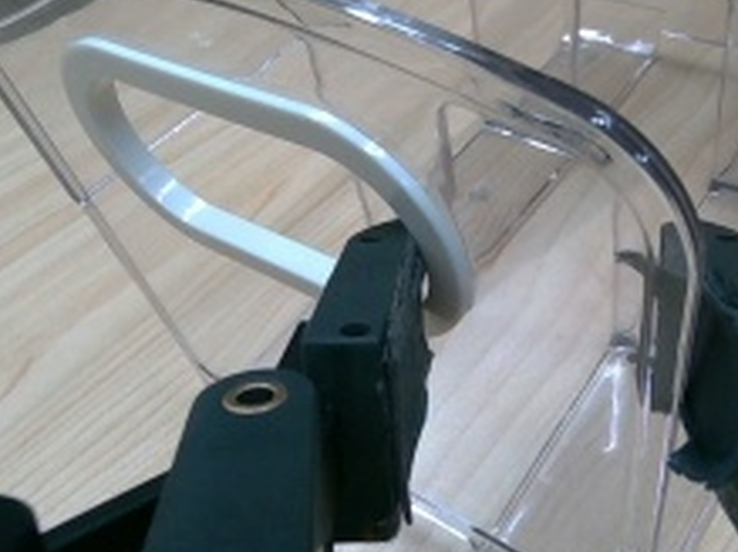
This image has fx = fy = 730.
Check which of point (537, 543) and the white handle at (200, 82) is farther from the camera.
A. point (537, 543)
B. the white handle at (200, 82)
A
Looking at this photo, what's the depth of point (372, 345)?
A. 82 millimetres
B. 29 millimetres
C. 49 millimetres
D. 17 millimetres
A
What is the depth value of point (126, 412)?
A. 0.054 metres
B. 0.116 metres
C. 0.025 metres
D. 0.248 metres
D
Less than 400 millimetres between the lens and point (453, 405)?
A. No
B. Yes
B
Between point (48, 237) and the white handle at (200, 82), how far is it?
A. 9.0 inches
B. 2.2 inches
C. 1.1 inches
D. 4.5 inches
A
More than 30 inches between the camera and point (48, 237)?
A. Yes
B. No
B
